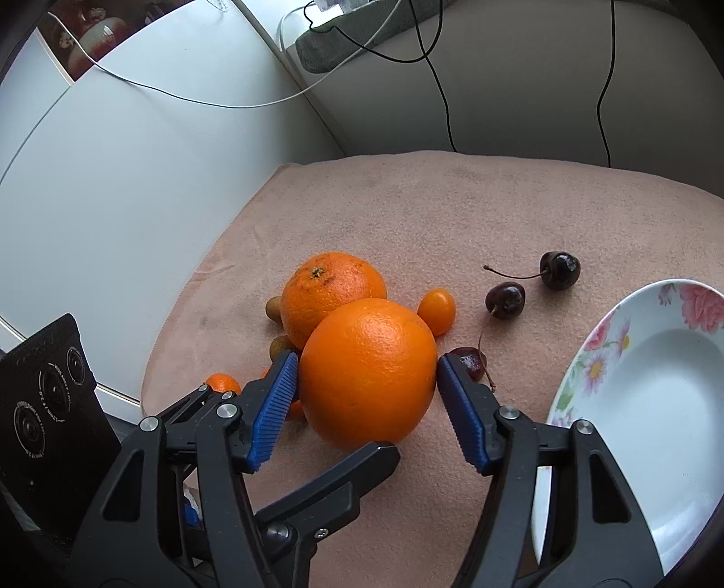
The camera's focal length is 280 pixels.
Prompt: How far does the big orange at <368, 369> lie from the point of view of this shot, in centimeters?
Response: about 9.9 cm

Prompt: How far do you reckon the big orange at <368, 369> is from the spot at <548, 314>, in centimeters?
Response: about 12.1 cm

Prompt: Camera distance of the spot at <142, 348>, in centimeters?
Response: about 32.2 cm

